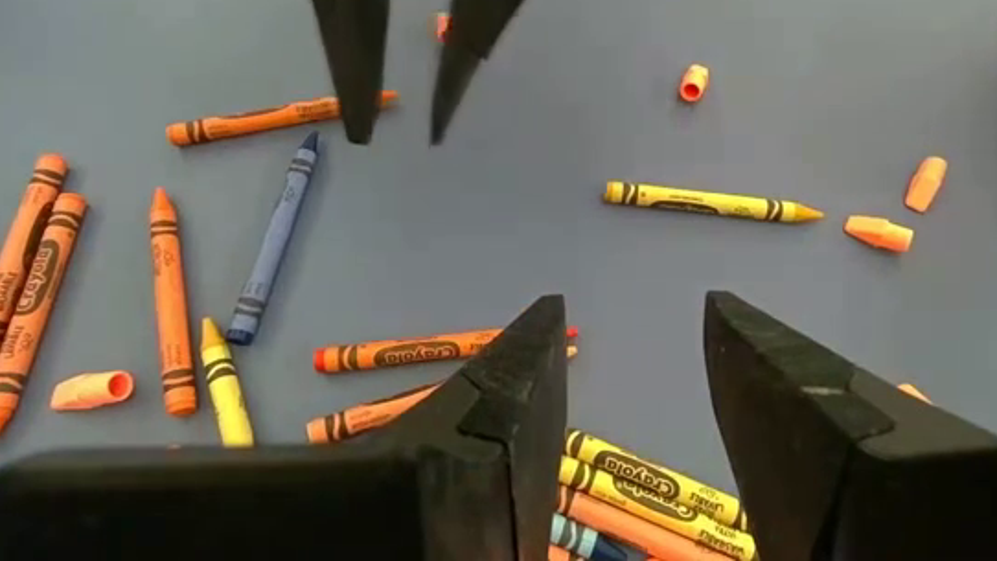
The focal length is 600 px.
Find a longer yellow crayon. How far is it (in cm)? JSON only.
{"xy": [653, 195], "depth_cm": 24.7}
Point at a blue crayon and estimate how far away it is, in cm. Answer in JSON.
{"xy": [256, 293], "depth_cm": 21.2}
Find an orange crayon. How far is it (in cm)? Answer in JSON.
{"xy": [56, 245], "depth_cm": 21.5}
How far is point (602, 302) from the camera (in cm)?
22.8
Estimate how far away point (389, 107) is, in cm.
26.4
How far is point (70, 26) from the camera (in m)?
0.272
